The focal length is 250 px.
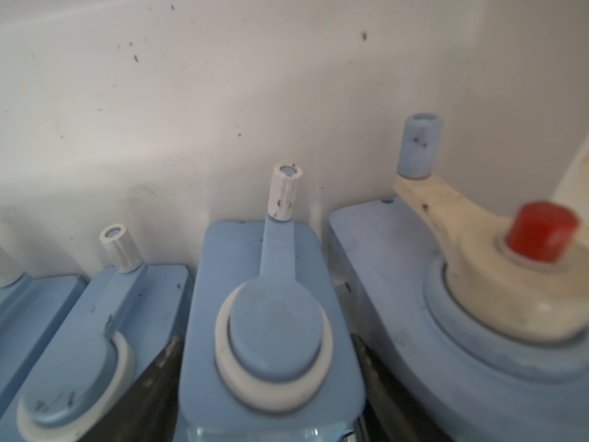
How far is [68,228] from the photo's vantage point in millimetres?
113

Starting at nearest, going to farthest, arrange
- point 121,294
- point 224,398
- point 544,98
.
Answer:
1. point 224,398
2. point 544,98
3. point 121,294

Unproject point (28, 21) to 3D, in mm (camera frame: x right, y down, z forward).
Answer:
(-85, -60, 68)

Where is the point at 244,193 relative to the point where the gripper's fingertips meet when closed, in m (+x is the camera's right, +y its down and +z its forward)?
(-0.013, -0.060, 0.018)

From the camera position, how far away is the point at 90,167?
97 mm

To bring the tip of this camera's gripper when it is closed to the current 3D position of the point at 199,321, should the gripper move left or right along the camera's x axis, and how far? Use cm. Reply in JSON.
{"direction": "left", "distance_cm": 1.9}

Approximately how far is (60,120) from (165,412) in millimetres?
107

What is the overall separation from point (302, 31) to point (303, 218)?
0.239ft

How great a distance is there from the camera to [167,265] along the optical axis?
0.428 ft

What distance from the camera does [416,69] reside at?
9.4cm

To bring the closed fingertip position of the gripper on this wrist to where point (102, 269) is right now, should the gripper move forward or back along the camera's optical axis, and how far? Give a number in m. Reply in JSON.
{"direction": "forward", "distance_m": 0.036}

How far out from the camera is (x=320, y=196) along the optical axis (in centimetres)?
12.0

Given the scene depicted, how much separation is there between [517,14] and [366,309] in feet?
0.308

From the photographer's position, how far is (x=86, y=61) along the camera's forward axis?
76mm

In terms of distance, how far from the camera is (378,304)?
0.075 m

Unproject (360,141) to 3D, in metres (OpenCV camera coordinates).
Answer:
(0.027, -0.031, 0.107)

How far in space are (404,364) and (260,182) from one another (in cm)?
8.0

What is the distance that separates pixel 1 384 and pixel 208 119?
0.426 ft

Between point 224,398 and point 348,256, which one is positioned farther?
point 348,256

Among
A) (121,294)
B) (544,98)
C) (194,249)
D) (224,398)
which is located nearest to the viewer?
(224,398)

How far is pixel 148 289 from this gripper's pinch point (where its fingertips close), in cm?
6.9

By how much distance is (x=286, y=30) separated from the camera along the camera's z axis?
0.081 meters

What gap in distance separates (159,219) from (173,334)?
0.166ft

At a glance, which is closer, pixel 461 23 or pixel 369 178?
pixel 461 23

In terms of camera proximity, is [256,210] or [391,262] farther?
[256,210]

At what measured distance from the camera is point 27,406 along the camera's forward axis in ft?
0.231

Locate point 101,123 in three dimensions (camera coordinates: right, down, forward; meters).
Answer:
(-0.076, -0.036, 0.088)
